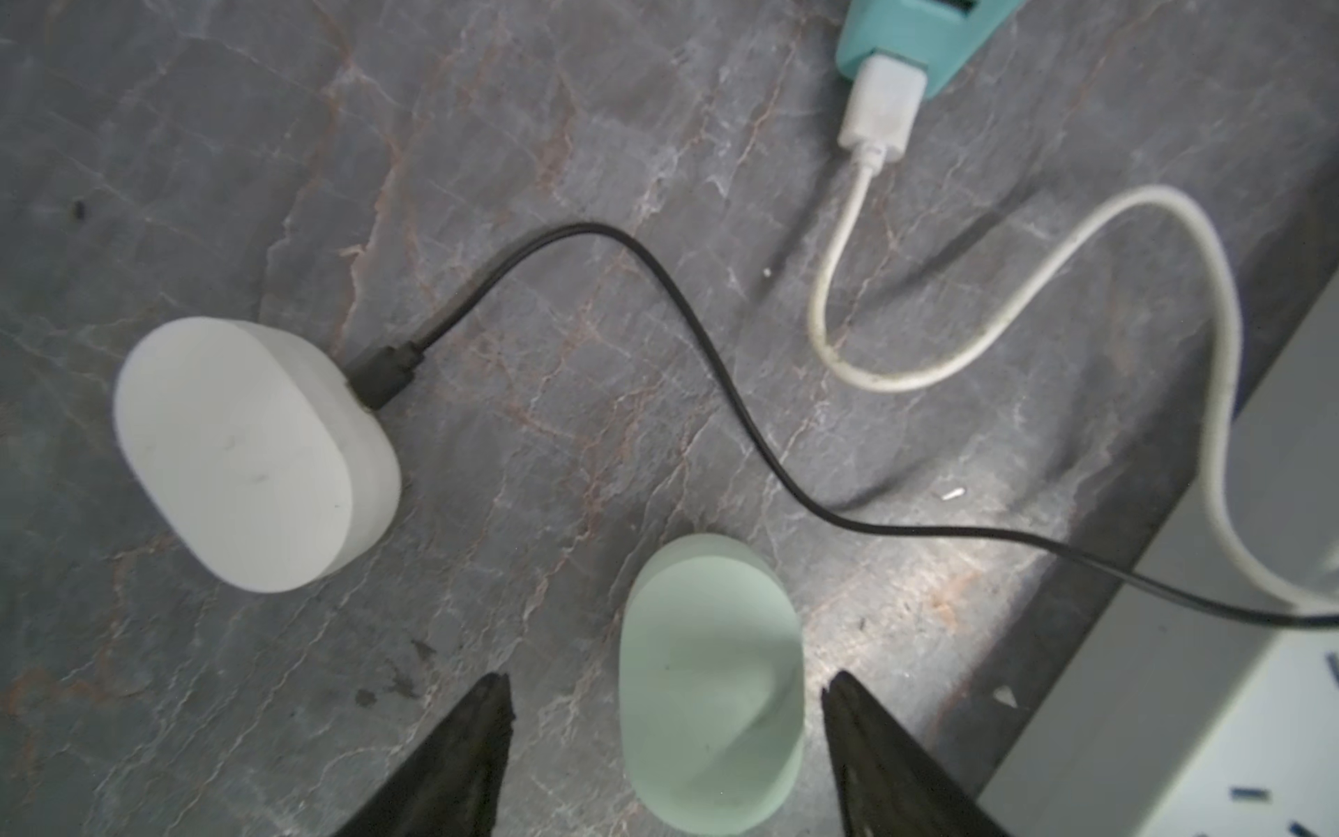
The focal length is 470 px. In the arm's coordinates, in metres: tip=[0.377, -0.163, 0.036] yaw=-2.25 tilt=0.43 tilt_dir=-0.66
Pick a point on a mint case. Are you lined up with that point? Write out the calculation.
Mint case: at (713, 731)
Spot straight below the gripper: (665, 676)
Error right in the picture ≈ 0.010 m
Error up in the picture ≈ -0.011 m
Picture right, in the arm's axes = (cos(yaw), sin(yaw)) = (cos(-2.25), sin(-2.25)) = (-0.628, -0.778)
Picture up, in the arm's axes = (-sin(yaw), cos(yaw)) = (0.778, -0.628)
Move = error right × picture right + error up × picture up = 0.010 × (-0.628, -0.778) + (-0.011) × (0.778, -0.628) = (-0.015, -0.001) m
Target = tip + move = (0.377, -0.163) + (-0.015, -0.001) = (0.362, -0.164) m
Distance to move = √((-0.015)² + (-0.001)²) = 0.015 m
Lined up (within 0.02 m)? 0.015 < 0.02, so yes
